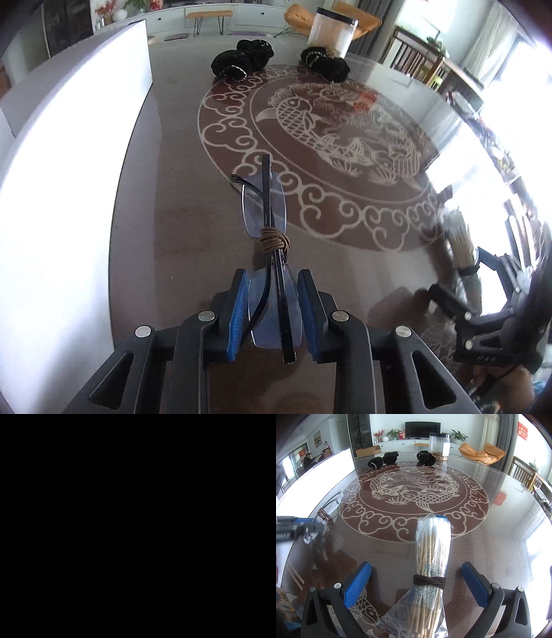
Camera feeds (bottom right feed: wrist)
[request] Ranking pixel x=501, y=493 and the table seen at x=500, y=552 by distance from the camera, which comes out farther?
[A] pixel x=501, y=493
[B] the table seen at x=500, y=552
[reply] A
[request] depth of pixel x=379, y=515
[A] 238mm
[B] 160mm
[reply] B
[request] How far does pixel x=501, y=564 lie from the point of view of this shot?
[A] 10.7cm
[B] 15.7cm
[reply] A
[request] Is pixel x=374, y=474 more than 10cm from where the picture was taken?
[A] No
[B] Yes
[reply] B
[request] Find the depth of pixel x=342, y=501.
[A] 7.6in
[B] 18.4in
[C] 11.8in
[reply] A
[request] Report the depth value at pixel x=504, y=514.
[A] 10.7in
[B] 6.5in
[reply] B
